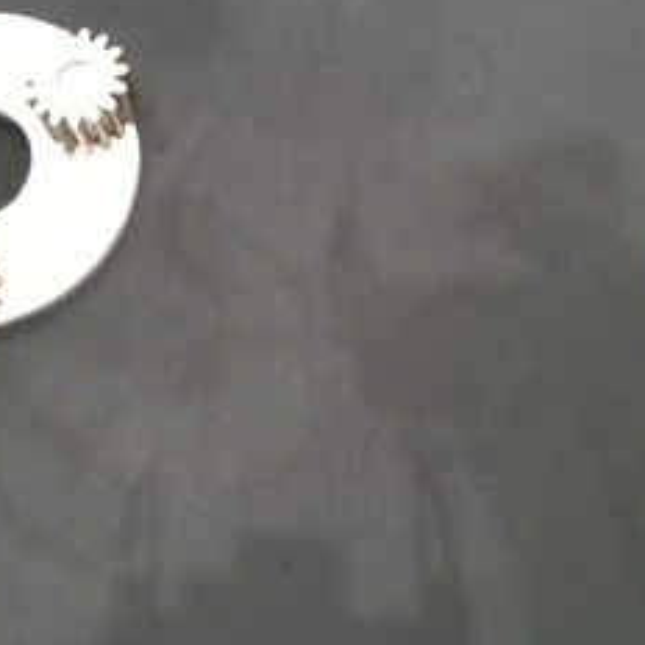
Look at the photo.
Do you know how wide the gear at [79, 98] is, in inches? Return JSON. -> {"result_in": 1.6}
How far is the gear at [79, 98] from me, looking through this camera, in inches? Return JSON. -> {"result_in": 14.3}
